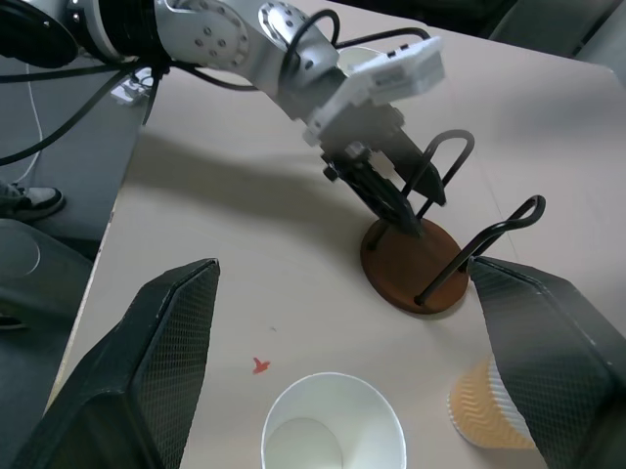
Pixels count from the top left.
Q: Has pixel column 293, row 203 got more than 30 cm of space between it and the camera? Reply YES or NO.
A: YES
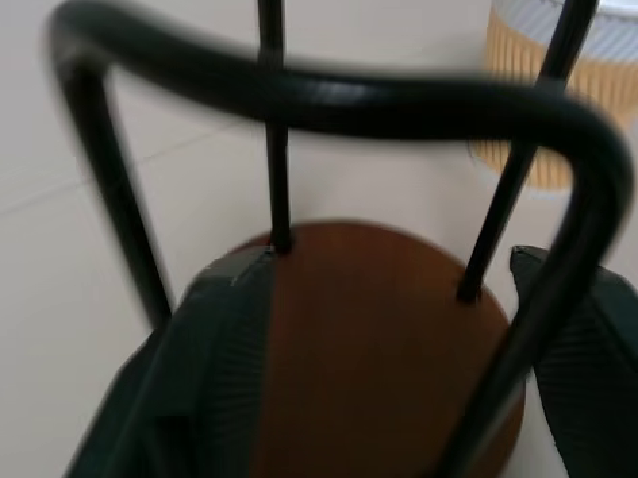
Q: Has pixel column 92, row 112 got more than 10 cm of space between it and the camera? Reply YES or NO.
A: NO
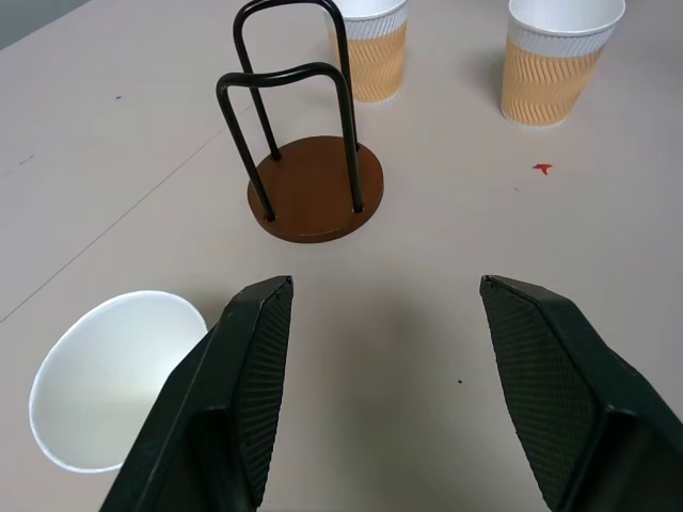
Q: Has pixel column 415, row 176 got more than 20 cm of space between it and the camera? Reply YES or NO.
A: YES
